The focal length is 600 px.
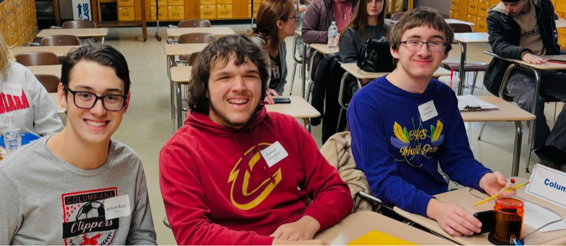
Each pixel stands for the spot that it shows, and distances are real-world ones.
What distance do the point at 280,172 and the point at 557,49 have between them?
3.82 m

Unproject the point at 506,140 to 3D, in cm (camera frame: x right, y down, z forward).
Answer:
(183, 14, 487)

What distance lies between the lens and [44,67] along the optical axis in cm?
418

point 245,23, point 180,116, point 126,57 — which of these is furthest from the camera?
point 245,23

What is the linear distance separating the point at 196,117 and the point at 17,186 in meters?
0.55

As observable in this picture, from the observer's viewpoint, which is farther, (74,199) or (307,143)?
(307,143)

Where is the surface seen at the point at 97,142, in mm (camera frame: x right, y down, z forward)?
(-486, 51, 1557)

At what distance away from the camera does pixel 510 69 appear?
4.54 meters

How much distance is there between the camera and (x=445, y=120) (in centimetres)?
227

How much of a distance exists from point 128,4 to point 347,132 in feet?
30.8

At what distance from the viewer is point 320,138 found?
486cm

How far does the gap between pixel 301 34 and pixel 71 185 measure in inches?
168

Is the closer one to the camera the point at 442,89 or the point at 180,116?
the point at 442,89

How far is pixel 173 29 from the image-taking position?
657cm

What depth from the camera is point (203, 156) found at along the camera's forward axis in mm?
1752

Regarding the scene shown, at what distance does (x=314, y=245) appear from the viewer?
5.05 ft

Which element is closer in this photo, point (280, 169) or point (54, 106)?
point (280, 169)

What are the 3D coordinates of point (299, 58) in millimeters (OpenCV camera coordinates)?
(215, -820, 7535)

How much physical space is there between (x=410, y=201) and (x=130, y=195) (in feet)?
2.97

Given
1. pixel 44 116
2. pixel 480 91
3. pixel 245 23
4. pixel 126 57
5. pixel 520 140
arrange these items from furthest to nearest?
pixel 245 23, pixel 126 57, pixel 480 91, pixel 520 140, pixel 44 116

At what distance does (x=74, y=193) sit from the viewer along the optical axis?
1.56 metres

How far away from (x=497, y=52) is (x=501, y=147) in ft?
2.46

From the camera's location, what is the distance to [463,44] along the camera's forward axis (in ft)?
18.0
